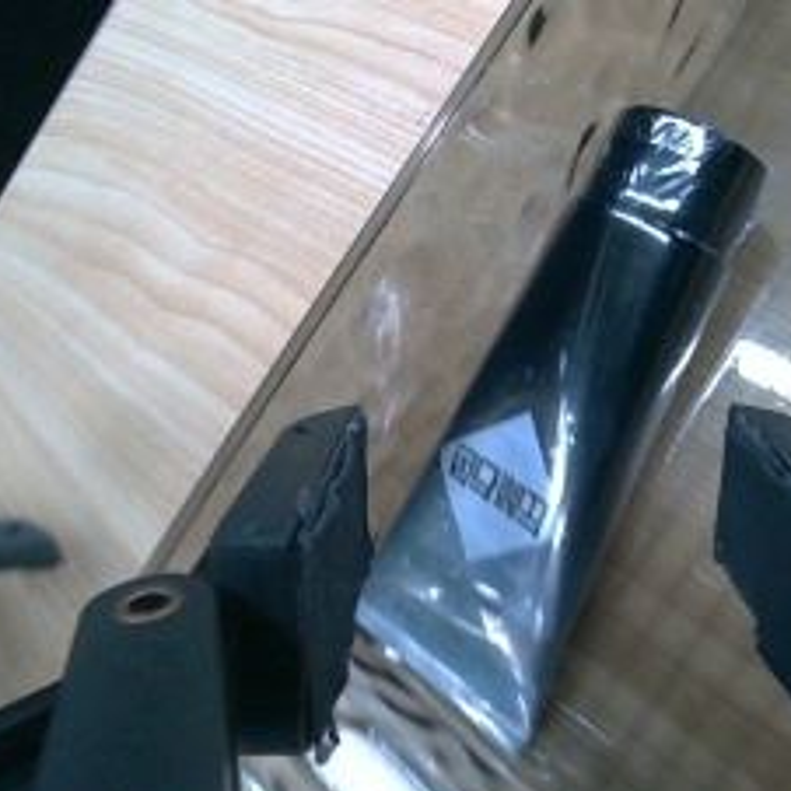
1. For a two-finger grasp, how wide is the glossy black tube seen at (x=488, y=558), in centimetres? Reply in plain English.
The true width of the glossy black tube seen at (x=488, y=558) is 4.2 centimetres.
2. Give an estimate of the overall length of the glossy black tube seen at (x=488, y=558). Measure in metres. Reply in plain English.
The estimate for the length of the glossy black tube seen at (x=488, y=558) is 0.140 metres.
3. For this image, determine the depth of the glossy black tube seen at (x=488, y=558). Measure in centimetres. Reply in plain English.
The camera is separated from the glossy black tube seen at (x=488, y=558) by 17.6 centimetres.
